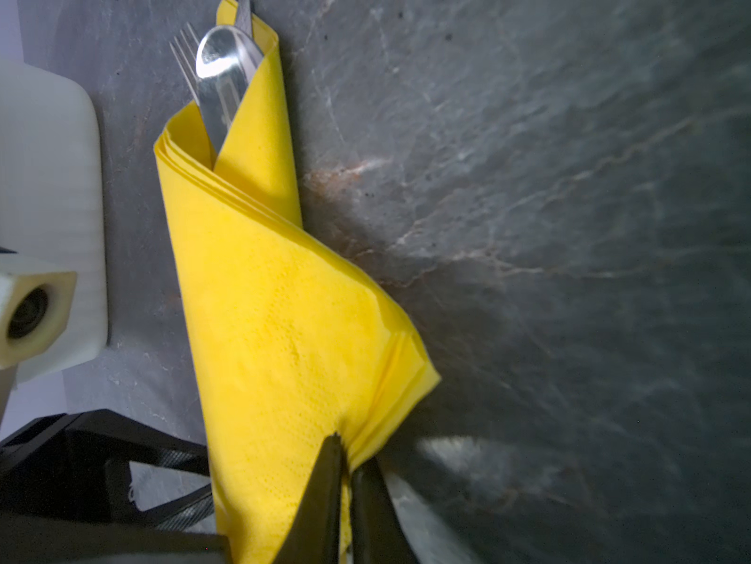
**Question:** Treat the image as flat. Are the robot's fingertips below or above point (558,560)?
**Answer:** Above

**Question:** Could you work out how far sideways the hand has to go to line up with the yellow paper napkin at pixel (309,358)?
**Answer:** Left: 0.9 cm

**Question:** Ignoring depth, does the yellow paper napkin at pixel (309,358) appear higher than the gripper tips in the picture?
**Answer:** Yes

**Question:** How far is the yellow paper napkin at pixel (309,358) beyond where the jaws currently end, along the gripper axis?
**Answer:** 1.3 cm

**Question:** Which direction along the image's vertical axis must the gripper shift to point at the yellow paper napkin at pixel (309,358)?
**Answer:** Up

